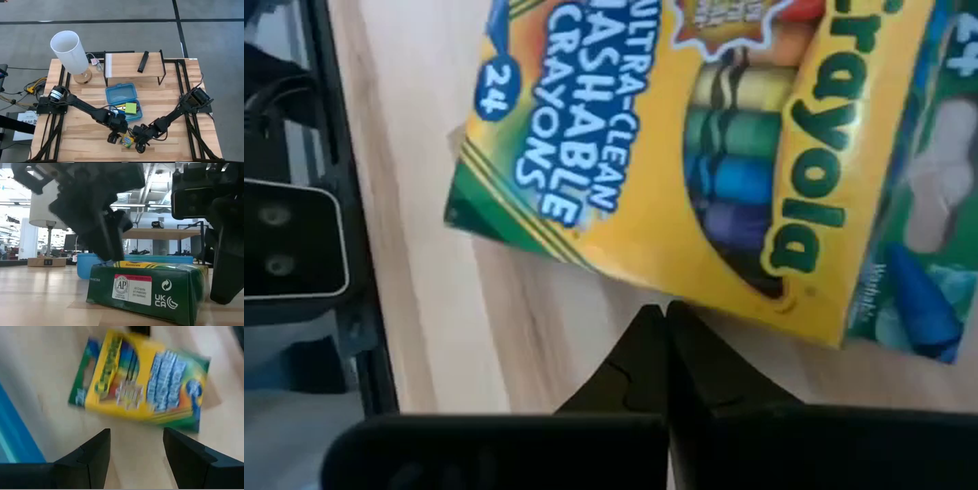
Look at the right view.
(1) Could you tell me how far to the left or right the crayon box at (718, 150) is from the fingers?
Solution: 9 mm right
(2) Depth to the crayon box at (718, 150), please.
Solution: 81 mm
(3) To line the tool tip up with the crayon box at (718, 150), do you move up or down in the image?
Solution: Up
